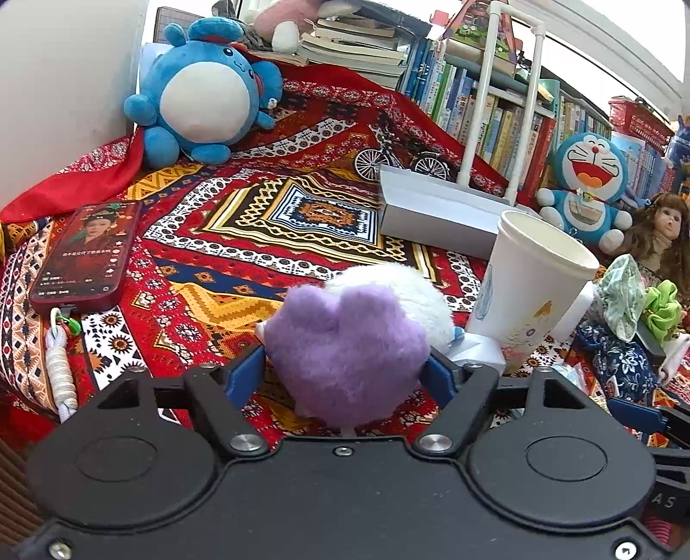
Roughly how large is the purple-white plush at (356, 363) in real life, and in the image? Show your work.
Physical size ≈ 7.3 cm
Edges: (293, 288), (394, 408)
Size in the image = sqrt((394 - 293)^2 + (408 - 288)^2) = 157 px
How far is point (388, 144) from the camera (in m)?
0.553
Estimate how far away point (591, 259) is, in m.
0.166
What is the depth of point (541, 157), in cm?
56.7
